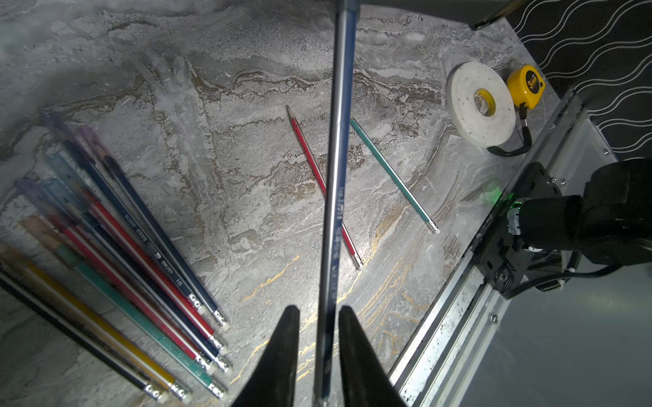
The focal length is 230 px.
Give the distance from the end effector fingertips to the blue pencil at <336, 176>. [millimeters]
59 mm
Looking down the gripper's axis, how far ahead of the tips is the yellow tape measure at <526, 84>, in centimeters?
31 cm
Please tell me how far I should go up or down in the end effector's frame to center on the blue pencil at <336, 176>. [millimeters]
up by 57 mm
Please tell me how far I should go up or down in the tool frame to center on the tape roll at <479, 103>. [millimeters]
up by 46 mm
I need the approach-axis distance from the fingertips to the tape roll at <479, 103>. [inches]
12 in
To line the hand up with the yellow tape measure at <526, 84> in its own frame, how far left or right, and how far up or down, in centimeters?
right by 31 cm / up by 7 cm
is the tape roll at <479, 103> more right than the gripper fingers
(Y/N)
Y
